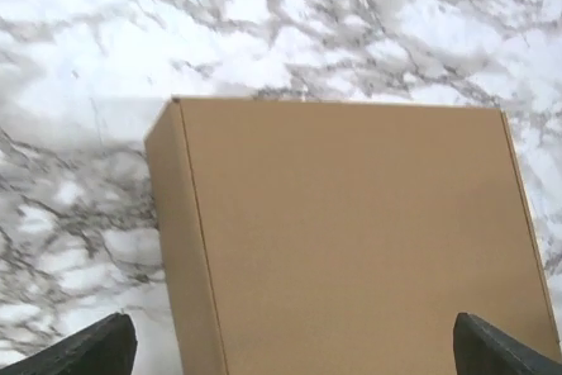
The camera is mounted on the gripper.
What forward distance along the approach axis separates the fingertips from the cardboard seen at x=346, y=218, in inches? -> Roughly 5.7 in.
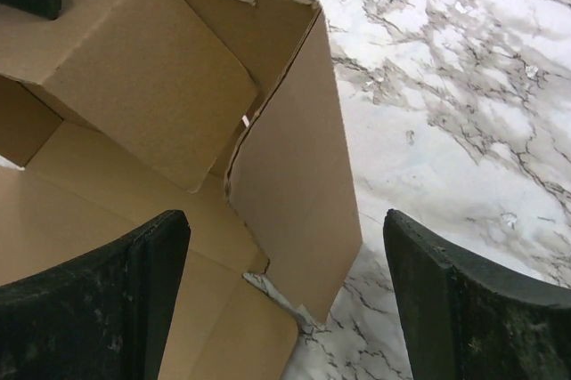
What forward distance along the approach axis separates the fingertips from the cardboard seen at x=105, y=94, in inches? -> Roughly 0.6 in.
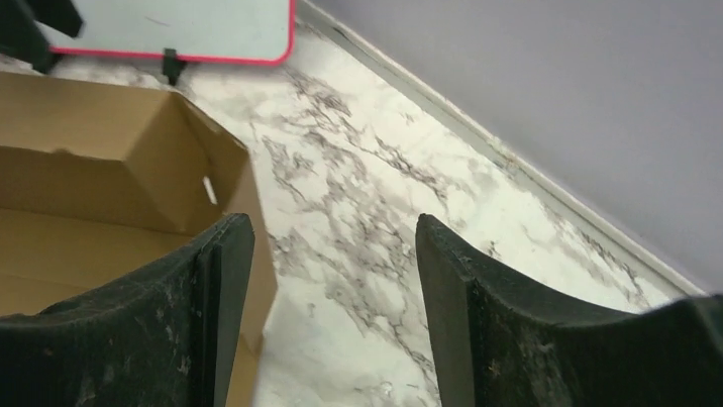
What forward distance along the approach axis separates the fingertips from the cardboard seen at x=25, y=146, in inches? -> Roughly 2.7 in.
